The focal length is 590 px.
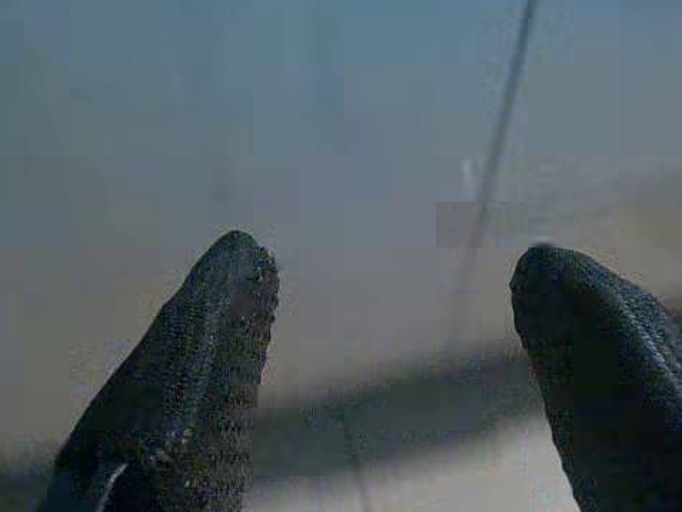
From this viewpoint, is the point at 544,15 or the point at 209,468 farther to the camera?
the point at 544,15

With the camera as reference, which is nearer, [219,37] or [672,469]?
[672,469]

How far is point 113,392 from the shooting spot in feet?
0.217

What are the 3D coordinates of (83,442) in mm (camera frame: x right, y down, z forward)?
(-27, 19, 62)

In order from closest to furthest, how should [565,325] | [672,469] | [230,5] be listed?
[672,469] → [565,325] → [230,5]

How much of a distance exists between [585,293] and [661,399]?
0.020 meters

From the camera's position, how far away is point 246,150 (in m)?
0.450

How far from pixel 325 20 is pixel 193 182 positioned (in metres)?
0.165

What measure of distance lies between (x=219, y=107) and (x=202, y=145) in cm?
3.6

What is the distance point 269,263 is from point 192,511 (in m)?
0.045

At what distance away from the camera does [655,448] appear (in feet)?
0.212

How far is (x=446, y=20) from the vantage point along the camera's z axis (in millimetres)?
408

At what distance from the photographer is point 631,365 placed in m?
0.069

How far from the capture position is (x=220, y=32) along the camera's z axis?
372 mm

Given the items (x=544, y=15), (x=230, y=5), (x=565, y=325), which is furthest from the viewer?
(x=544, y=15)

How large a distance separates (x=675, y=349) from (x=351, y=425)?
0.783 metres

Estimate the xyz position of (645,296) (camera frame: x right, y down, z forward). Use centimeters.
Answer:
(4.1, 0.5, 7.8)

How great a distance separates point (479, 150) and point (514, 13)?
5.07 inches

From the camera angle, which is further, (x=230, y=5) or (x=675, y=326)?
(x=230, y=5)

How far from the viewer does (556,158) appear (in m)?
0.546

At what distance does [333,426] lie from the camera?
81.8cm

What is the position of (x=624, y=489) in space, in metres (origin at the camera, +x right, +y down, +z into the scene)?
(0.034, 0.028, 0.070)

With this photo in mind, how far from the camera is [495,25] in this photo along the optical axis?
42.1 cm
